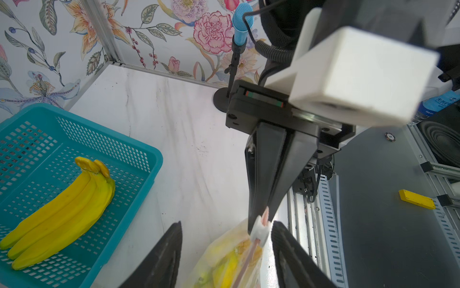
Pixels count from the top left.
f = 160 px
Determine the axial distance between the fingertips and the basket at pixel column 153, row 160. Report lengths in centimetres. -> 25.0
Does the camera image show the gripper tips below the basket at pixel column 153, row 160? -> yes
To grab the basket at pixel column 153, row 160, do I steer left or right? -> left
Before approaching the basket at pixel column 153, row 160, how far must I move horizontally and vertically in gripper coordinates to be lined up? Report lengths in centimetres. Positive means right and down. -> -17.0, 11.8
